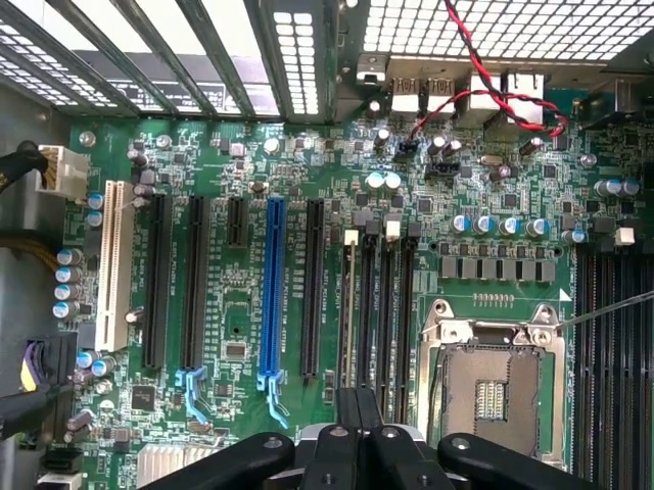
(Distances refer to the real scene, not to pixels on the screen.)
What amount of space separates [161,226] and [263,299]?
0.064 meters

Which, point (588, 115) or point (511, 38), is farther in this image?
point (588, 115)

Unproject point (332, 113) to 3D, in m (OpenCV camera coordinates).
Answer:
(0.003, -0.070, 0.206)

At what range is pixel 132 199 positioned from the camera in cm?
20.6

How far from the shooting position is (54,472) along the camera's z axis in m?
0.206

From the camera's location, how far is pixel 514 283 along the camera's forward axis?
213 millimetres

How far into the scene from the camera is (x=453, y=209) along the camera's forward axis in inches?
8.47

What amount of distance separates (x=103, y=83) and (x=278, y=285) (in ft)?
0.404

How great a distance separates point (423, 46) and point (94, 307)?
0.683 ft

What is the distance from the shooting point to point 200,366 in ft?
0.687

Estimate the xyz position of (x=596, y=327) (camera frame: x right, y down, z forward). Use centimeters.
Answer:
(14.3, 4.1, 21.0)

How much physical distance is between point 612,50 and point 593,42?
0.54 inches

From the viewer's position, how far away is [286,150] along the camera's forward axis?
217mm

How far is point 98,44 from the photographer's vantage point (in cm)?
14.8

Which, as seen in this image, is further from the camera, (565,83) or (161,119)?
(161,119)

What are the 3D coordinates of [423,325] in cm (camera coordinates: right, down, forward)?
(5.1, 4.0, 21.2)

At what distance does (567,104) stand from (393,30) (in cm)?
11.1

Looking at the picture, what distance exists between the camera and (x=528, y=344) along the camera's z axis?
211 millimetres

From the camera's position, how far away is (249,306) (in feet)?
0.699

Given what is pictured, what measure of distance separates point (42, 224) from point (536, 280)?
25.9 centimetres
